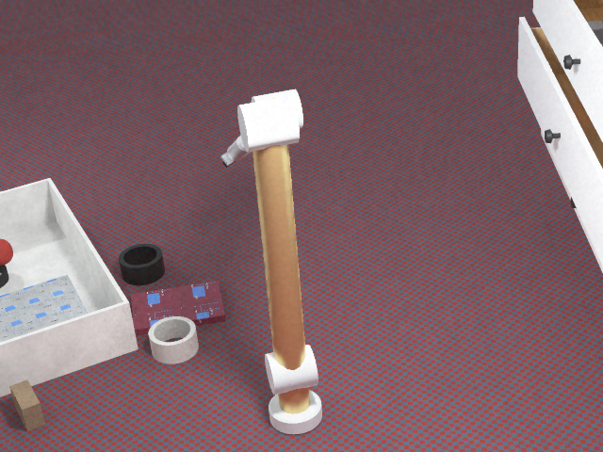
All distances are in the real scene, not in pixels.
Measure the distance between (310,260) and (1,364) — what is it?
733 millimetres

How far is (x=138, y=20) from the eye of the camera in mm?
3928

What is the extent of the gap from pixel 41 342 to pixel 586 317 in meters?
1.101

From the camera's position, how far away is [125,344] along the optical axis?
2356mm

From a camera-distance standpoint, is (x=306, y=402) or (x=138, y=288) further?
(x=138, y=288)

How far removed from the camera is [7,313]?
2.400m

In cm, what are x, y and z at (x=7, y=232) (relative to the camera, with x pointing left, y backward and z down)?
(71.5, -278.5, 1.5)

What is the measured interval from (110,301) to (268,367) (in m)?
0.522

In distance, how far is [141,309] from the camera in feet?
8.097

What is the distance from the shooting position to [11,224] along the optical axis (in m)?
2.781

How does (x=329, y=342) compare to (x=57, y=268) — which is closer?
(x=329, y=342)

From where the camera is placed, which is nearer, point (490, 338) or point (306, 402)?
point (306, 402)

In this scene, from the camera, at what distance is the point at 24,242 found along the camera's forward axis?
9.052 ft

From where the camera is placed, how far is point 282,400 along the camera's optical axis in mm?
2115

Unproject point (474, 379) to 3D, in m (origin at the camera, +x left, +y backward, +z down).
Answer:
(-0.334, -2.218, 0.296)

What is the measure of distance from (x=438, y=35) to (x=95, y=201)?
4.307 ft

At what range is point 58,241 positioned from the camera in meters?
2.751
